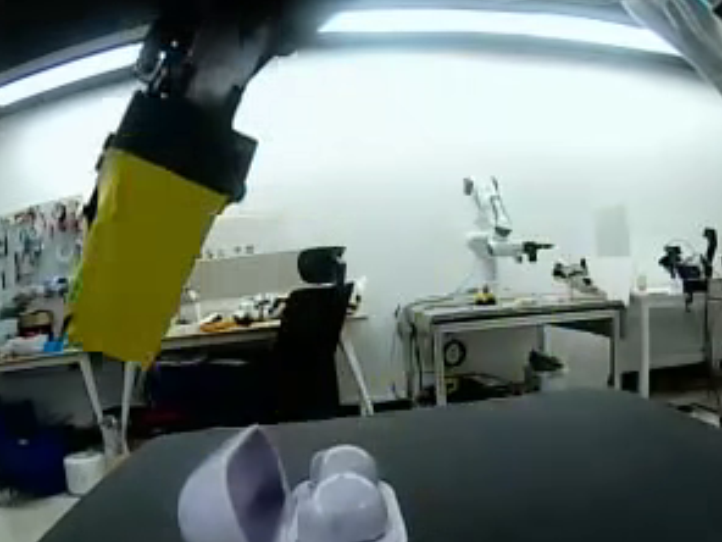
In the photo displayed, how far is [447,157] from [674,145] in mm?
1744

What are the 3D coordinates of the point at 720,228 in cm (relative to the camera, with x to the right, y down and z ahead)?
(265.1, -43.8, 315.2)

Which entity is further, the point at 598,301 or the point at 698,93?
the point at 698,93

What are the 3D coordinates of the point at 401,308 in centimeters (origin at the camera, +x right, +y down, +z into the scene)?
(22.3, 20.8, 284.4)

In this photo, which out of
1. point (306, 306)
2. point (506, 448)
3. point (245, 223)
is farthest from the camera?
point (245, 223)

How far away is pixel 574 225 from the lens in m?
3.12

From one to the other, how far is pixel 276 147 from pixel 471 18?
1.46 m

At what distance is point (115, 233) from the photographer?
3.53 inches

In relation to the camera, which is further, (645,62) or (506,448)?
(645,62)

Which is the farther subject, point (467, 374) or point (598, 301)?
point (467, 374)

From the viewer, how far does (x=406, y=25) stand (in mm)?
2897

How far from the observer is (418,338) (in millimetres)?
2614

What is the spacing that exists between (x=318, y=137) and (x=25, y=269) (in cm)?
217.5

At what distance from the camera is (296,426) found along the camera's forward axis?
2.118 ft

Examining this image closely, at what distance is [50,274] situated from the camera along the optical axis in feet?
9.91

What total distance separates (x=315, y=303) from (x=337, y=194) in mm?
1238

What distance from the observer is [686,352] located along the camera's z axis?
3236mm

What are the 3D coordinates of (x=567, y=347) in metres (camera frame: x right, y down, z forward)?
(1.289, 0.445, 3.012)

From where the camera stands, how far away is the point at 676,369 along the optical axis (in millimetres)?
3244

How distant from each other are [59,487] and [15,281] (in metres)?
1.58

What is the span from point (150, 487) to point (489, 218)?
2.57 meters

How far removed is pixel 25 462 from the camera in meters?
2.15

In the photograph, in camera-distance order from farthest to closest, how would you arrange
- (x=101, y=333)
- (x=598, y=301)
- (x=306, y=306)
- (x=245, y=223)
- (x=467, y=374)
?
(x=245, y=223) → (x=467, y=374) → (x=598, y=301) → (x=306, y=306) → (x=101, y=333)
